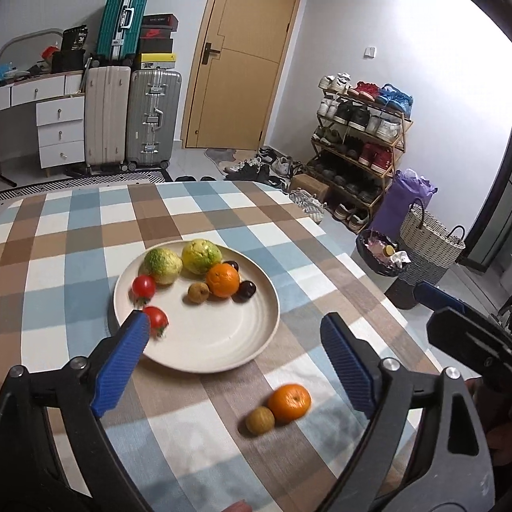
What depth does the camera see the cream plate at? Answer in cm.
Answer: 26.9cm
What's the distance between the small tan round fruit located at (259,422) and the cream plate located at (217,334)? Answer in cm.
Answer: 11.6cm
Could you tell me the width of the orange located at (222,278)? Answer in cm.
Answer: 4.0cm
I'm trying to figure out if the orange located at (222,278) or the small tan round fruit located at (259,422) is closer to the camera. Which?
Answer: the small tan round fruit
